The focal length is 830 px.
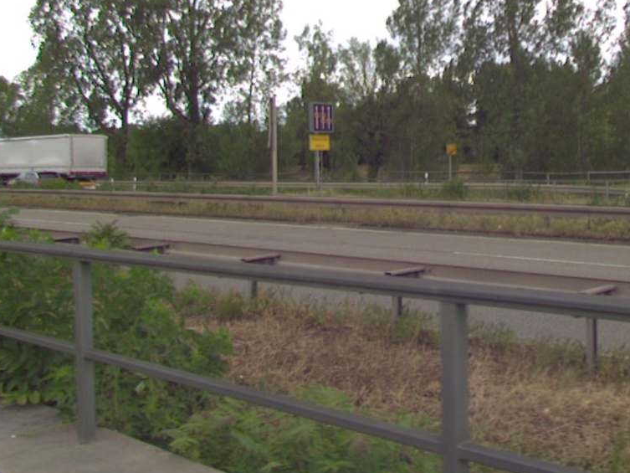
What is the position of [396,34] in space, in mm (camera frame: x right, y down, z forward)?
(5439, -12981, 54306)

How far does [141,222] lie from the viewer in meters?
28.9

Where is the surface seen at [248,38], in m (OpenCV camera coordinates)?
(-5.08, -14.98, 65.05)

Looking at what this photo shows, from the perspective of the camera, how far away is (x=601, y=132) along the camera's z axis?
4878 cm

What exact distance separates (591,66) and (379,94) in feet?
48.6

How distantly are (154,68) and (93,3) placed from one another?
6.92 meters

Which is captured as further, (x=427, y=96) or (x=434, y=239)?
(x=427, y=96)

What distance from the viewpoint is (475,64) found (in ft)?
163

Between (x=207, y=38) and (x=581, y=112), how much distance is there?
2969cm

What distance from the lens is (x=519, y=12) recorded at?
151 feet

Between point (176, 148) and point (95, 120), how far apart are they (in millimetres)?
10752

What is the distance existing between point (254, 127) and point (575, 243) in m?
50.2

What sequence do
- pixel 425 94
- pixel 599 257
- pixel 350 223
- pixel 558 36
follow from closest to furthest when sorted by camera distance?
1. pixel 599 257
2. pixel 350 223
3. pixel 558 36
4. pixel 425 94

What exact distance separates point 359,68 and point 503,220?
40.8 metres

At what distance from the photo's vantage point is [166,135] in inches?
2886

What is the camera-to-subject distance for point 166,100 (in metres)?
70.0

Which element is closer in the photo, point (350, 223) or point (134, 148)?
point (350, 223)

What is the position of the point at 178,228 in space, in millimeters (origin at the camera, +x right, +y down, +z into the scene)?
(-4056, -277, 25859)

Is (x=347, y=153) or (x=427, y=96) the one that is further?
(x=347, y=153)

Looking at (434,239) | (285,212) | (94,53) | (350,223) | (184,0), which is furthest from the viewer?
(94,53)

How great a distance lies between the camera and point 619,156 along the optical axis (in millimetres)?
52445

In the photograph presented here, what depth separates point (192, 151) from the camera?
232ft

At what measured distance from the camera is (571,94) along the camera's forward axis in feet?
179
